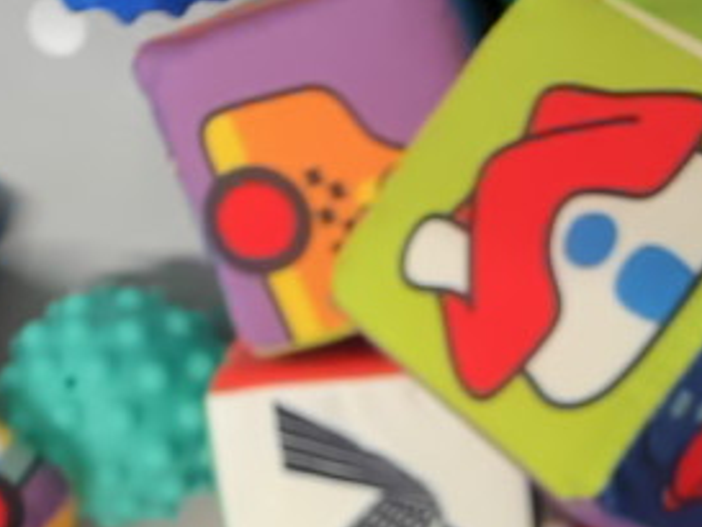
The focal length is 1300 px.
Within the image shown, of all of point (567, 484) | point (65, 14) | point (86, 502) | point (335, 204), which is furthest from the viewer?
point (65, 14)

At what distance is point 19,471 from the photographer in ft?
1.102

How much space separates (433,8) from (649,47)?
0.071 meters

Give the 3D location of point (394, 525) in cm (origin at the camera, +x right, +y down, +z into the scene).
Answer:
(1.1, 6.7, 32.9)

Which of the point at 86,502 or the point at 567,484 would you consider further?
the point at 86,502

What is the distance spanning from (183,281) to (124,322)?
45 mm

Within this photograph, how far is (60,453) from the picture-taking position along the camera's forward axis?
352 millimetres

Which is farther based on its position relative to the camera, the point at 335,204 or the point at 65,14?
the point at 65,14

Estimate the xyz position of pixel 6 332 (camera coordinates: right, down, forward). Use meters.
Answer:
(-0.103, 0.022, 0.414)

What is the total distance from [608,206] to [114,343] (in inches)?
6.76

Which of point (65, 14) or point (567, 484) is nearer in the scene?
point (567, 484)

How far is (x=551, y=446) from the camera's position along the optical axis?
0.217 metres

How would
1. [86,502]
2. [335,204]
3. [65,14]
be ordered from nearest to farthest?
1. [335,204]
2. [86,502]
3. [65,14]

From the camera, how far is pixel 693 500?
0.776ft

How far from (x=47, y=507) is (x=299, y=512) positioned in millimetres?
62

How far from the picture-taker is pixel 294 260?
1.029 ft

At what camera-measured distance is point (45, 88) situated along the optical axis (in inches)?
15.60

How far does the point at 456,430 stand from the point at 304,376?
4.0cm

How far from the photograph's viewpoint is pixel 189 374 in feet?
1.185

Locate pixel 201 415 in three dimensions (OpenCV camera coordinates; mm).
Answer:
(-40, 41, 359)

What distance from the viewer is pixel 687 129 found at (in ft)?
0.734

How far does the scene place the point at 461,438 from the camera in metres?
0.322

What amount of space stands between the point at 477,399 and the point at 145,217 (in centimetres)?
19.4
